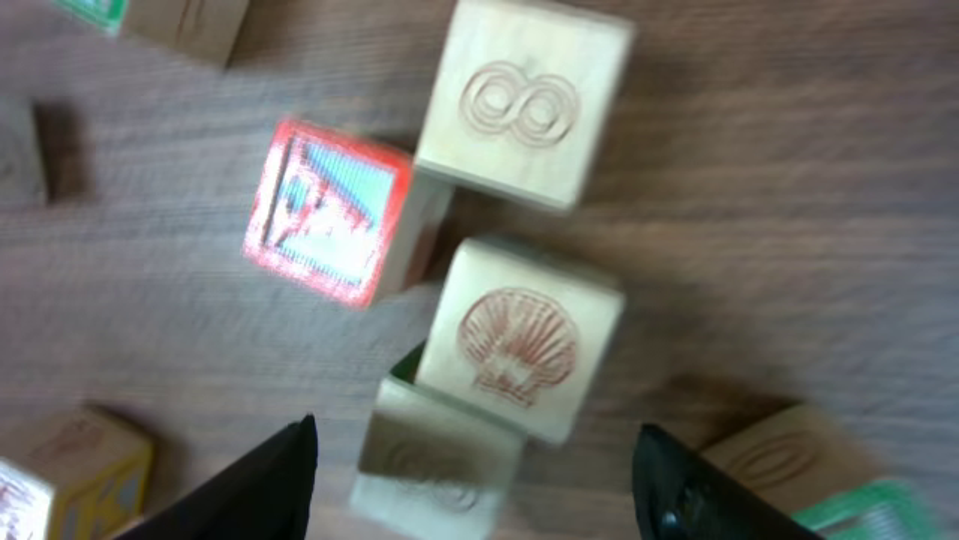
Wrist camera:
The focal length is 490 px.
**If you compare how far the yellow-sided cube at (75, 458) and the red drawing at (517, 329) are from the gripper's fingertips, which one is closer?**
the red drawing

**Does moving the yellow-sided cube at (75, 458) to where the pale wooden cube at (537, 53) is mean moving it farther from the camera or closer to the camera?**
closer

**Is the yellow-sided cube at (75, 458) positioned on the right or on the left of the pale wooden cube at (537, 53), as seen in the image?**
left

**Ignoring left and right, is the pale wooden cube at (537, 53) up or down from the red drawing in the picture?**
up

